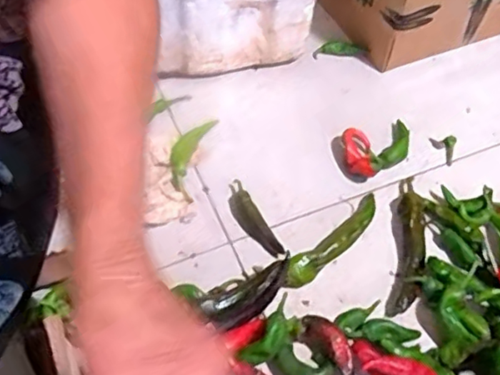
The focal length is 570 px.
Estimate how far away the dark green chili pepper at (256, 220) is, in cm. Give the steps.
Opposite edges: (231, 185), (278, 257)
Physical size ≈ 8.9 cm
Apparent size = √((278 − 231)² + (257 − 185)²) = 86 px
Depth = focal length × physical size / apparent size = 570 × 8.9 / 86 = 59.0 cm
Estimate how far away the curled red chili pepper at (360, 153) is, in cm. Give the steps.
Opposite edges: (351, 127), (363, 180)
Physical size ≈ 6.2 cm
Apparent size = √((363 − 351)² + (180 − 127)²) = 54 px
Depth = focal length × physical size / apparent size = 570 × 6.2 / 54 = 65.4 cm
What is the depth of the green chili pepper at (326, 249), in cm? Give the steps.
Opposite edges: (284, 284), (376, 207)
Physical size ≈ 12.2 cm
Apparent size = √((376 − 284)² + (284 − 207)²) = 120 px
Depth = focal length × physical size / apparent size = 570 × 12.2 / 120 = 58.0 cm
